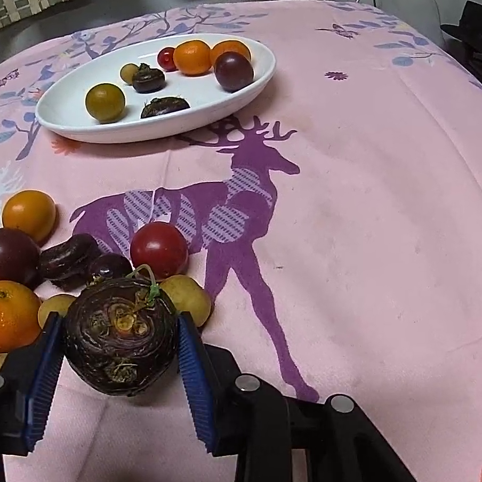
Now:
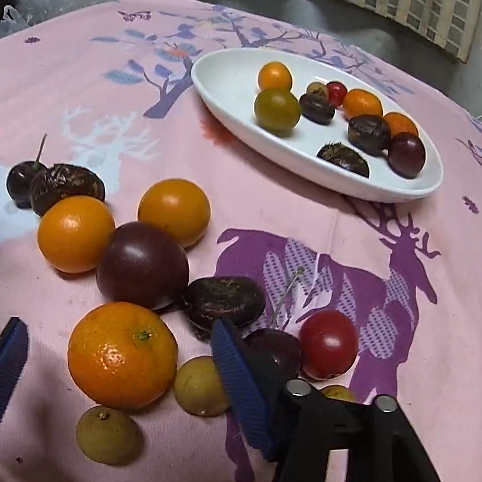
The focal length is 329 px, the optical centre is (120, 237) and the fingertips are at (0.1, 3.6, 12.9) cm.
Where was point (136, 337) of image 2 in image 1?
out of view
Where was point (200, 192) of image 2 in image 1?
[40, 193]
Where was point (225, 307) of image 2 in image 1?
[59, 257]
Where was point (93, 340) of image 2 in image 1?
out of view
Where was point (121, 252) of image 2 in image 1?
out of view
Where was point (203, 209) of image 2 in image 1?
[46, 203]
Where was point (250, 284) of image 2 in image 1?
[76, 235]
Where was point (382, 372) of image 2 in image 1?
[234, 253]
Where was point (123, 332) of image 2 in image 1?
out of view
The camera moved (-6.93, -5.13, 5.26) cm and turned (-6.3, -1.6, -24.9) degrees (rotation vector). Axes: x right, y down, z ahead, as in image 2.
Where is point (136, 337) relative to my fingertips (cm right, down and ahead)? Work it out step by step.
In image 1: out of view, so can't triangulate
Depth ≈ 11.3 cm
Right of the camera = (x − centre x) × depth ÷ focal length = (136 − 120) × 11.3 ÷ 329 = 0.5 cm
Down from the camera = (y − centre y) × depth ÷ focal length = (337 − 237) × 11.3 ÷ 329 = 3.4 cm
Offset = (right, down, depth) − fingertips = (0.5, 3.4, 11.3) − (0.1, 3.6, 12.9) = (0.4, -0.2, -1.6) cm
Between the fingers? yes
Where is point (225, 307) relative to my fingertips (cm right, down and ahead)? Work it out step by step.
In image 1: (59, 257)
Lens distortion: small
Without the rotation = (59, 257) rotated by (6.3, 1.6, 24.9) degrees = (73, 196)
Parallax in x = 73 − 225 = -152 px
Pixels from centre = 73 − 120 = -47 px
Depth = (focal length × move right − pixels from centre × move ahead) ÷ parallax = (329 × (-6.93) − (-47) × 5.26) ÷ (-152) = (-2279.97 − (-247.22)) ÷ (-152) = -2032.75 ÷ (-152) = 13.4 cm
Right of the camera ≈ 4.5 cm
Down from the camera ≈ 3.0 cm
Offset = (right, down, depth) − fingertips = (4.5, 3.0, 13.4) − (0.1, 3.6, 12.9) = (4.4, -0.6, 0.5) cm
Between the fingers? maybe
